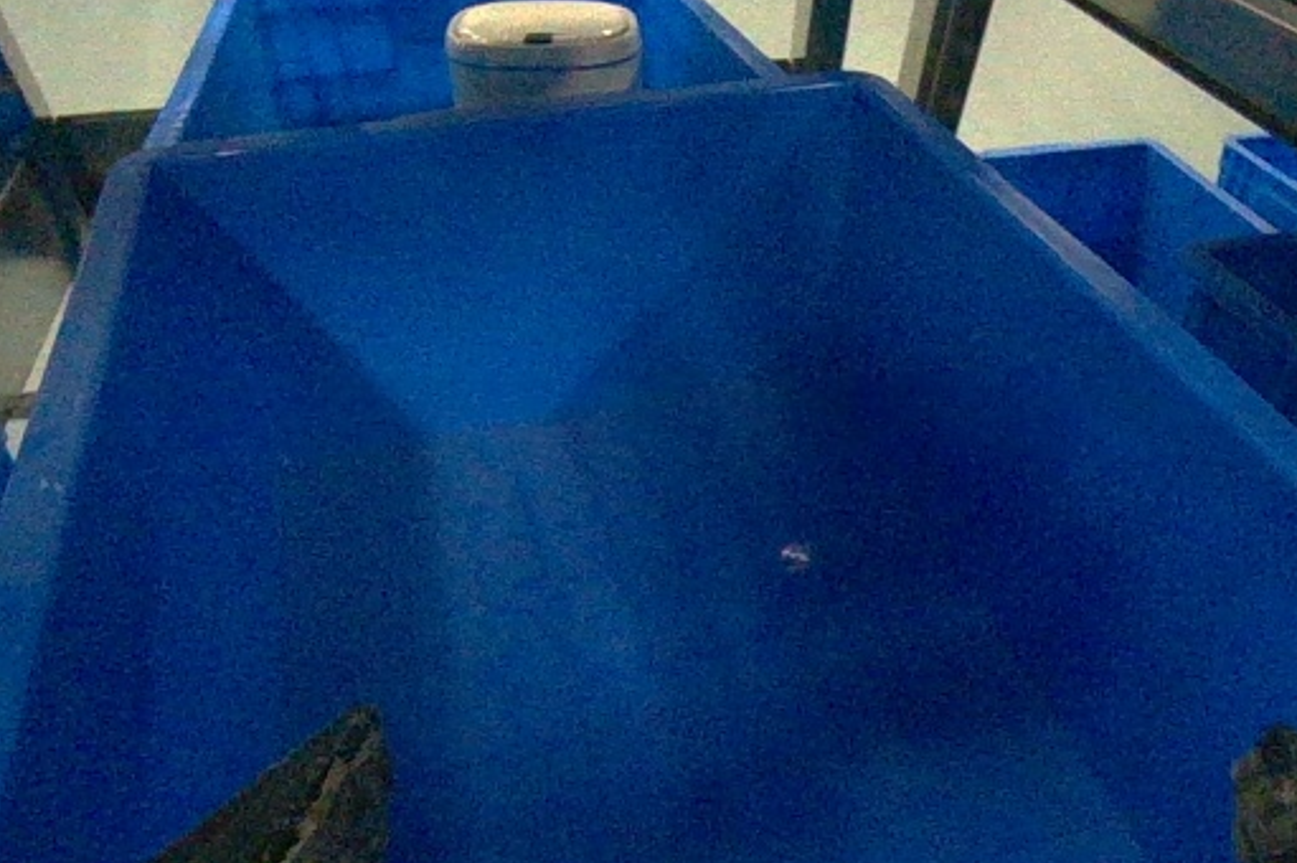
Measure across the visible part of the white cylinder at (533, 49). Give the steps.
Actual span: about 13.3 cm
Endpoints: (448, 60), (640, 37)
Span in pixels = sqrt((640 - 448)^2 + (60 - 37)^2) = 193 px
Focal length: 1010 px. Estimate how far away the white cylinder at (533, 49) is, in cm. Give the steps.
Distance from the camera = focal length * actual span / span in pixels = 1010 * 13.3 / 193 = 69.6 cm
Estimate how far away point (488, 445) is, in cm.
54.9
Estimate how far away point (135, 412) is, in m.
0.324
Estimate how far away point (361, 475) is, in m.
0.526
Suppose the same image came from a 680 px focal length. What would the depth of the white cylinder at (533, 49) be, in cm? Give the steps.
Distance from the camera = focal length * actual span / span in pixels = 680 * 13.3 / 193 = 46.9 cm
